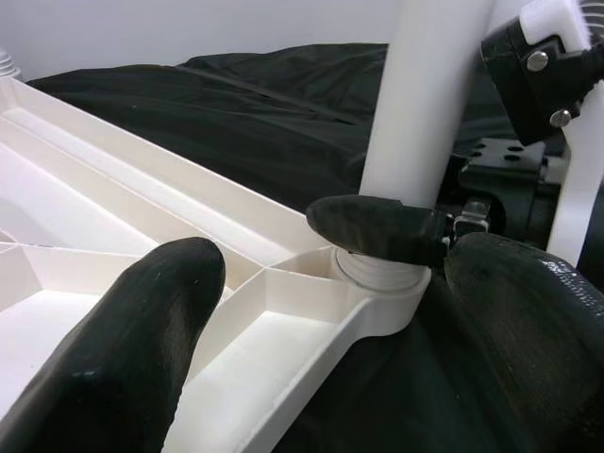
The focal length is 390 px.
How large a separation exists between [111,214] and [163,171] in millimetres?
48

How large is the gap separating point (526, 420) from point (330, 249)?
0.137 m

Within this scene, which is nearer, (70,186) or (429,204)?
(429,204)

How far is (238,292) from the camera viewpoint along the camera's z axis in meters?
0.176

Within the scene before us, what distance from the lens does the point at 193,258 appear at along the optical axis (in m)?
0.083

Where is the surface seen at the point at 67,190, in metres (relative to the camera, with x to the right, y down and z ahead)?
(-0.178, -0.026, 0.286)

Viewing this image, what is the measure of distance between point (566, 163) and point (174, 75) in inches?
19.32

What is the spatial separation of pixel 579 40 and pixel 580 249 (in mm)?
70

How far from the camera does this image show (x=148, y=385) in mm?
61

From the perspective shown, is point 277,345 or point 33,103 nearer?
point 277,345

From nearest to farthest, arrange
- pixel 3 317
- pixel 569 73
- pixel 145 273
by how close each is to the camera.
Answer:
pixel 145 273 → pixel 569 73 → pixel 3 317

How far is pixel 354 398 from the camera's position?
0.608 feet

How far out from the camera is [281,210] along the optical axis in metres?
0.237

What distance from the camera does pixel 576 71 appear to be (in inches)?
4.58

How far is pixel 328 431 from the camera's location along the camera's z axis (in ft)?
0.565

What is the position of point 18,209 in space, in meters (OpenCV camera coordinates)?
(-0.198, -0.011, 0.264)

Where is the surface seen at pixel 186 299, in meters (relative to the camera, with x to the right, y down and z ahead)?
(-0.023, 0.014, 0.075)

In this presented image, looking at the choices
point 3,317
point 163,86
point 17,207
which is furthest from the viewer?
point 163,86

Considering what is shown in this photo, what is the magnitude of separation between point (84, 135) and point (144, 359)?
0.323 metres

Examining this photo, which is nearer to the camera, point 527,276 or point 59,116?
point 527,276

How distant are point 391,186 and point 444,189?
0.026 m

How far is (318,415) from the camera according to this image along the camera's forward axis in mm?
178

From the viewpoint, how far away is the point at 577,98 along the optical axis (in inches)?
4.73
